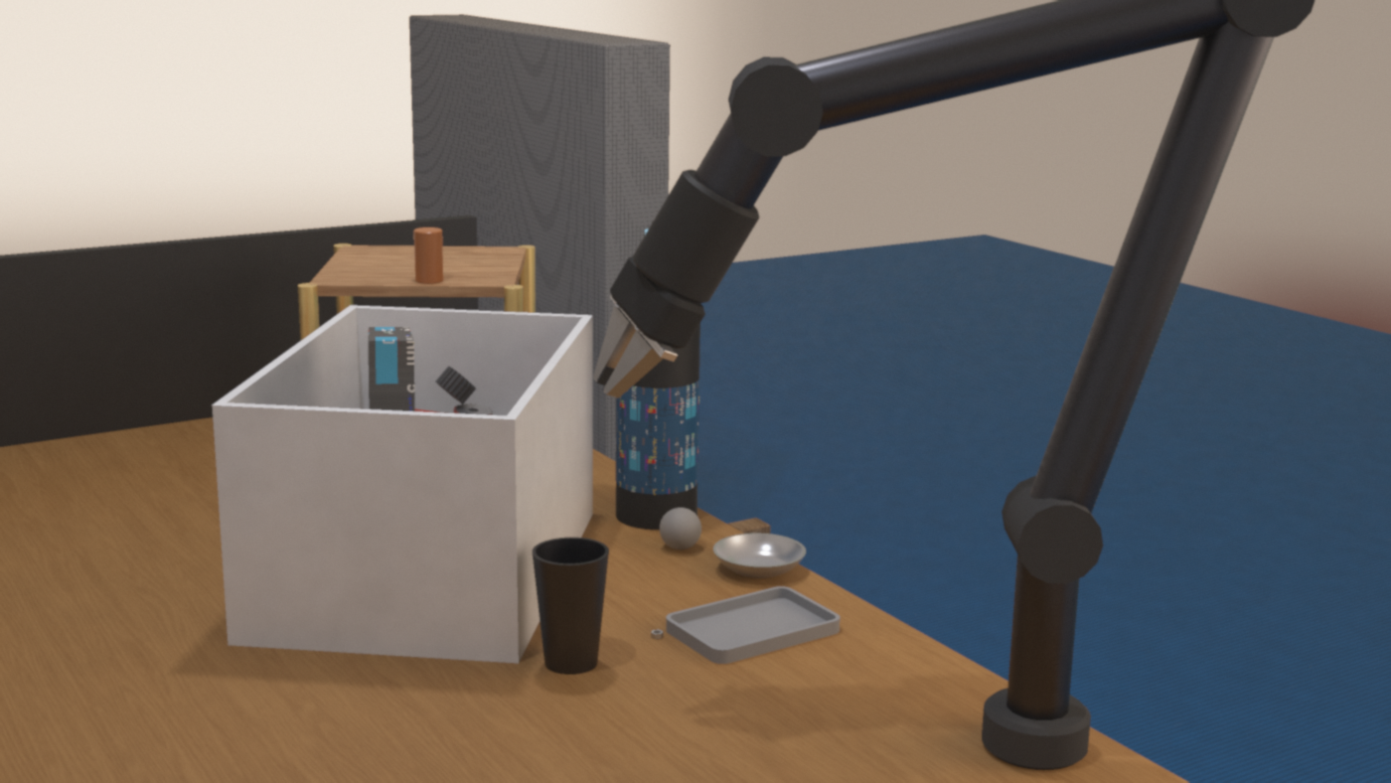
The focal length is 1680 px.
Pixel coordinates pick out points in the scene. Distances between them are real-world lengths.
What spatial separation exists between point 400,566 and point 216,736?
0.212 metres

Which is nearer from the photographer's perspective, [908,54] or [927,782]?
[908,54]

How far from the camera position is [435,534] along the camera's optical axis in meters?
1.431

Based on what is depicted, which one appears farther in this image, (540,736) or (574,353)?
(574,353)

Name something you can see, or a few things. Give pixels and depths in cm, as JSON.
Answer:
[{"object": "tray", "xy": [751, 624], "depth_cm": 153.5}, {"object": "cylinder", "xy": [428, 255], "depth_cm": 182.4}]

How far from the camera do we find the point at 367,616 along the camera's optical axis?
146.0 centimetres

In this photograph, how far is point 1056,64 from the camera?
45.54 inches

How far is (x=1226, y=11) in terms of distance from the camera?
1140mm

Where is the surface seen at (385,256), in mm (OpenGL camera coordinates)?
(-364, 158, -1972)

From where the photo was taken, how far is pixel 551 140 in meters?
3.068

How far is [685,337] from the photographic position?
120.1cm

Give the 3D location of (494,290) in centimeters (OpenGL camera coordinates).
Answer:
(-21.8, 10.9, -182.7)

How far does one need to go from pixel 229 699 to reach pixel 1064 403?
0.712 metres

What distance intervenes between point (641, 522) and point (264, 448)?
47.3 centimetres

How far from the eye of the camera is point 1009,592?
12.142ft

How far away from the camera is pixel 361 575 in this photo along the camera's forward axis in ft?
4.756

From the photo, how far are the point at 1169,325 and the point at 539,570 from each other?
5119mm
